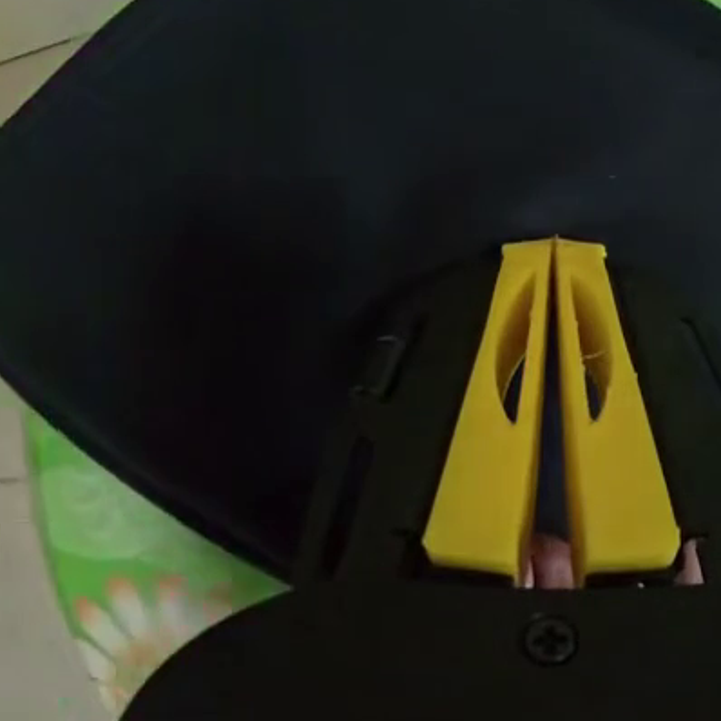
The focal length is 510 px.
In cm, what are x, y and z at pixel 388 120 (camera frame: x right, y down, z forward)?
(0.7, -9.2, 18.7)

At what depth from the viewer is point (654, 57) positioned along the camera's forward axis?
0.637 feet

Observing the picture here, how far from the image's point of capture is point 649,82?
19.0 cm

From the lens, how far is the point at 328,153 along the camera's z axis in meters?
0.182

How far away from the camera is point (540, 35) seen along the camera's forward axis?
0.650 ft

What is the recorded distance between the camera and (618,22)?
200 millimetres

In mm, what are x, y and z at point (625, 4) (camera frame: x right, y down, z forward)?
(134, -191, 203)

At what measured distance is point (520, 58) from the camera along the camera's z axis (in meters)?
0.194

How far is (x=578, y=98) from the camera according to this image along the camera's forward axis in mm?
188

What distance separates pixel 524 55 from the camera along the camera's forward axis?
195mm

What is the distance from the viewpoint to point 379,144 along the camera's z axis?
184mm
